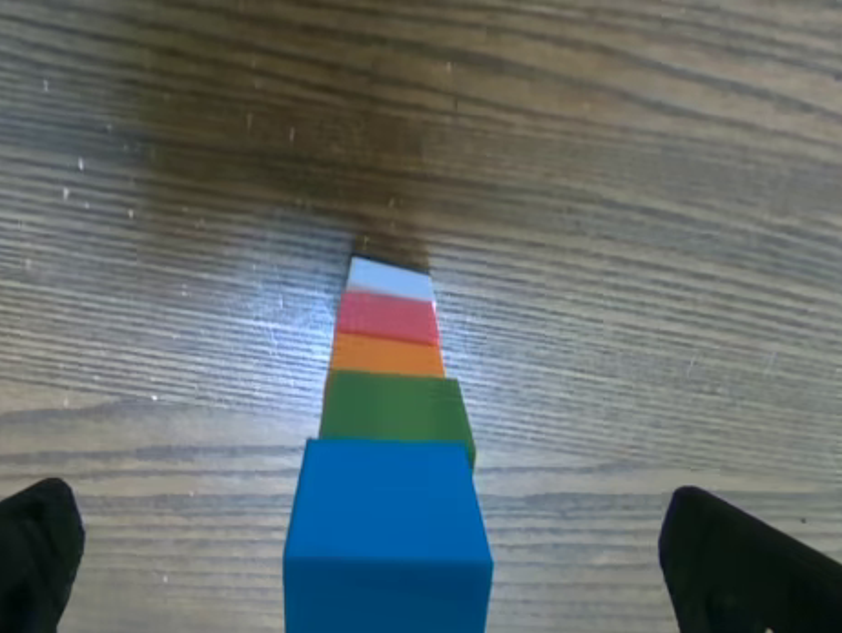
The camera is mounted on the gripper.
In the approach direction, what's the distance between the fingertips and the orange cube at [387, 356]? (in cm) Reply in plain English.
Still 4 centimeters.
Is the blue cube at [387, 555] less than 4.9 centimeters away from the gripper tips or not? (yes/no)
yes
How far is it, along the gripper's heading, from the fingertips to the pale cube at [387, 278]? (in cm) Reply in plain English.
9 centimeters.
From the tips of the fingers, how far forward along the approach axis is the green cube at [398, 405]? (in cm) Reply in plain English.
2 centimeters from the fingertips.
How far forward is the red cube at [387, 318], measured from the fingertips along where the gripper points? (in cm) Reply in plain English.
6 centimeters more.
